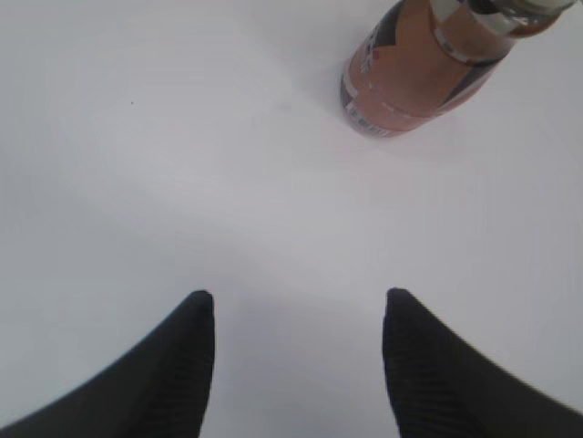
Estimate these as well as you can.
Along the gripper's pointing direction, the bottle located at <429, 65> lies ahead of the fingertips by 9.1 cm.
To line up with the bottle located at <429, 65>, the gripper must shift right.
In gripper coordinates, the vertical delta from the gripper's pointing axis to the bottle located at <429, 65> is 6.0 cm up.
